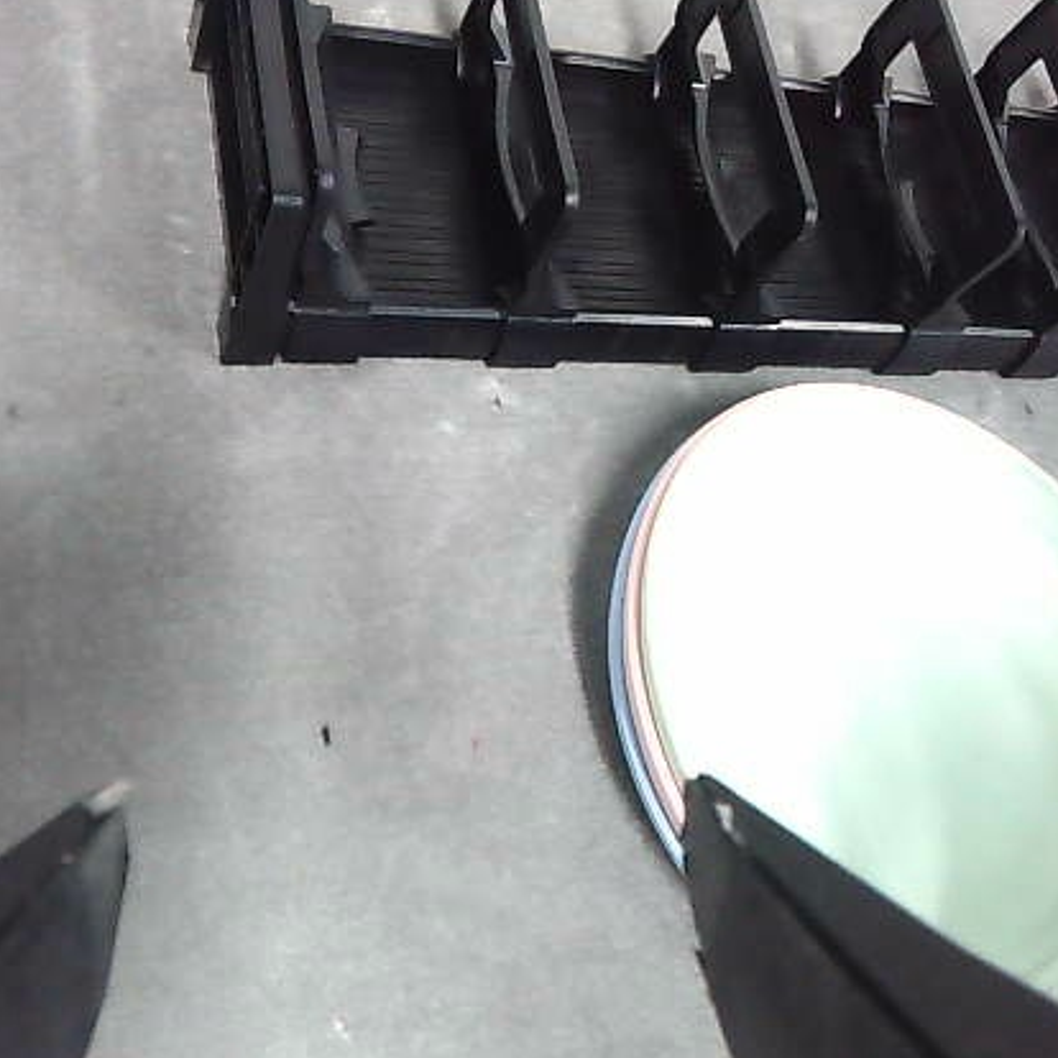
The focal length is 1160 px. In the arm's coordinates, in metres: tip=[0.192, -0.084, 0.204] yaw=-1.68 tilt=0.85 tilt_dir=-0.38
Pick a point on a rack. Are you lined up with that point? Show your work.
Rack: at (499, 198)
Going straight down, the gripper lands at: (194, 977)
Gap right in the image ~ 0.078 m
Gap up in the image ~ 0.238 m
Image right, in the arm's axes = (cos(yaw), sin(yaw)) = (cos(-1.68), sin(-1.68)) = (-0.109, -0.994)
Image up, in the arm's axes = (-sin(yaw), cos(yaw)) = (0.994, -0.109)
Move = gap right * image right + gap up * image up = 0.078 * (-0.109, -0.994) + 0.238 * (0.994, -0.109) = (0.228, -0.103) m
Target = tip + move = (0.192, -0.084) + (0.228, -0.103) = (0.420, -0.187) m
Distance to move = sqrt(0.228**2 + (-0.103)**2) = 0.250 m
Lined up (within 0.02 m)? 0.250 >= 0.02, so no
